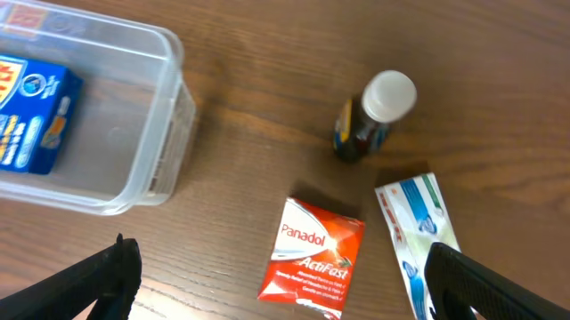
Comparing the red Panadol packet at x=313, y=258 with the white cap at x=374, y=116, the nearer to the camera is the white cap.
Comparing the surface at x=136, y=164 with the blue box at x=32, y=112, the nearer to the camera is the surface at x=136, y=164.
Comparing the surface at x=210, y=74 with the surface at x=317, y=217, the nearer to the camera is the surface at x=317, y=217.
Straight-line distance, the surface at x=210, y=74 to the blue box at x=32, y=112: 160 mm.
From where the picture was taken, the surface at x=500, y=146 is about 302 mm away.
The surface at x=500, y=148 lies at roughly 301 mm from the camera.
